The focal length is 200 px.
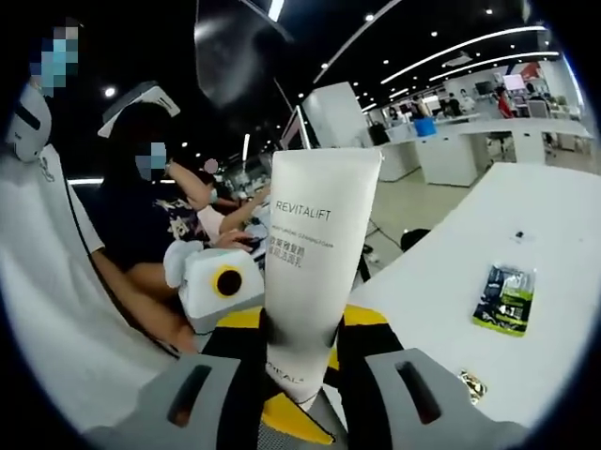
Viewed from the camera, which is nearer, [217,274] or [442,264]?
[217,274]

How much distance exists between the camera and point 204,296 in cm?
13.4

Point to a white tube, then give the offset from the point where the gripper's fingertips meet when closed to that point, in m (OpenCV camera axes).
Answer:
[315,273], offset (-0.006, -0.035, -0.053)

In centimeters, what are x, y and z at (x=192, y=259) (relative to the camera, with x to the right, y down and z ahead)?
(-9.1, 3.2, 14.5)

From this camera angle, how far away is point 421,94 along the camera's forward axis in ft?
13.114

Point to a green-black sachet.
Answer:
(503,299)

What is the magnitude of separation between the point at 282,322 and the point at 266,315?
1.3 centimetres

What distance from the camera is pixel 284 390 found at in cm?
9.5

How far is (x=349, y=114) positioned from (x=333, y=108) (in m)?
0.425

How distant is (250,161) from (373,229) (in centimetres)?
354.3

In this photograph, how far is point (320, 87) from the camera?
4.017 m

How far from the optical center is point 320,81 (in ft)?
12.701

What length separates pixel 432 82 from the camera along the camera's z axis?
141.50 inches

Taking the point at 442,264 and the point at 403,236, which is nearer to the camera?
the point at 442,264

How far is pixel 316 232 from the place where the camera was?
7.3 cm

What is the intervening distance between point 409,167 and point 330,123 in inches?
82.45

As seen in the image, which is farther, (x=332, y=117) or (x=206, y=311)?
(x=332, y=117)

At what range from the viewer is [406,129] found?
2735 millimetres

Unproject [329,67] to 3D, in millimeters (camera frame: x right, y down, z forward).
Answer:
(552, -3139, 3114)
